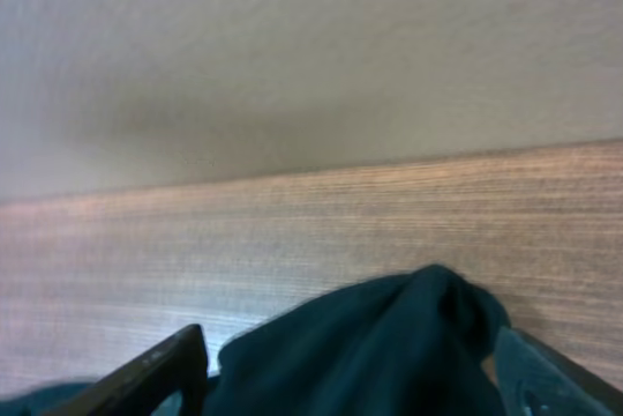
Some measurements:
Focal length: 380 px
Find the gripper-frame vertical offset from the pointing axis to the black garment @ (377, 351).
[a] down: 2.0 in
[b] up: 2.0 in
[a] down: 2.0 in

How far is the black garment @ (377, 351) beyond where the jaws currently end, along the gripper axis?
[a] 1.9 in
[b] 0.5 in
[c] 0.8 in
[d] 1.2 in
[a] 1.9 in

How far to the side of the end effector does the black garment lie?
Right: 0.3 in.

